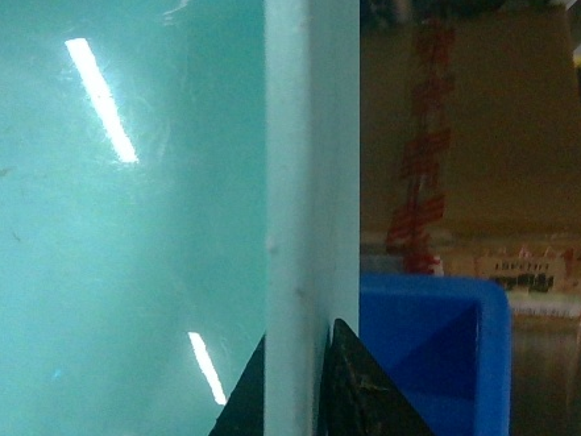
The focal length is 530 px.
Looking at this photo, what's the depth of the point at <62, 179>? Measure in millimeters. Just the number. 164
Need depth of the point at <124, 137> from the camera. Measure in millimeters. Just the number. 157
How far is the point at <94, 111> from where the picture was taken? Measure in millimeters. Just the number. 160
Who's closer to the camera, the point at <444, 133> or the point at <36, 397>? point at <36, 397>
